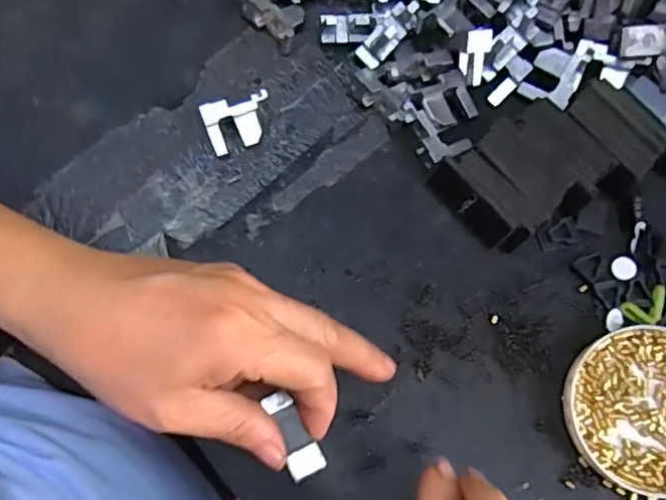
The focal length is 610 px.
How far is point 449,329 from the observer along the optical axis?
303 millimetres

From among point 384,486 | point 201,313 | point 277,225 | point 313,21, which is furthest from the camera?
point 313,21

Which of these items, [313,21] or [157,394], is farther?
[313,21]

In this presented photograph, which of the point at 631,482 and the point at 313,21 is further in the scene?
the point at 313,21

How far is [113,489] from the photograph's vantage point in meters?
0.304

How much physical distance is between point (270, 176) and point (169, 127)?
0.205 ft

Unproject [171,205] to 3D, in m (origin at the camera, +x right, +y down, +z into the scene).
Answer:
(-0.084, -0.022, 0.316)

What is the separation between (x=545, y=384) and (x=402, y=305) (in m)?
0.078

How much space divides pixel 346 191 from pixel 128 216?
114mm

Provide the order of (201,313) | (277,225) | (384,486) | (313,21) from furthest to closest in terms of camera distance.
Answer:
(313,21), (277,225), (384,486), (201,313)

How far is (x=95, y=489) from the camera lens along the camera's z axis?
0.978 ft

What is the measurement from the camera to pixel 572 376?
11.57 inches

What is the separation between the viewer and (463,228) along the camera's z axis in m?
0.319

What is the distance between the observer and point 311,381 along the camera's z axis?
223 mm

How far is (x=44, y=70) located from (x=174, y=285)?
0.190m

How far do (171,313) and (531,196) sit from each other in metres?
0.188

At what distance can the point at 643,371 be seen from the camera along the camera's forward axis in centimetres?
29.8

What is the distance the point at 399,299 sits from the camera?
0.307m

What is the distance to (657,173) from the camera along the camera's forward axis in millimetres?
334

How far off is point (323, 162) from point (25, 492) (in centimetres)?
21.9

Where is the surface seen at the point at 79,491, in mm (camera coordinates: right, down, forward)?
(-126, 120, 292)

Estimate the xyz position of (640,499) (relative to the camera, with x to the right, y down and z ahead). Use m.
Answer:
(0.142, 0.116, 0.284)
